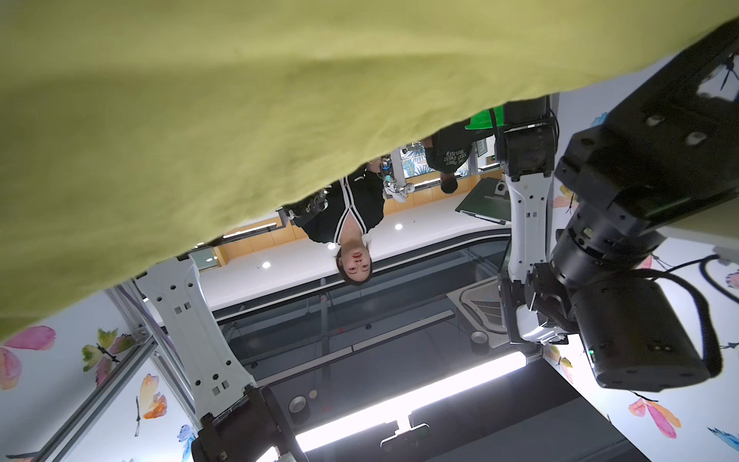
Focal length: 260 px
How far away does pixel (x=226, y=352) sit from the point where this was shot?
~333 millimetres

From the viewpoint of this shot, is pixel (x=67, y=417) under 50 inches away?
Yes

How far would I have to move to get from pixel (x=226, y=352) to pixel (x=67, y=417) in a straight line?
~604 millimetres

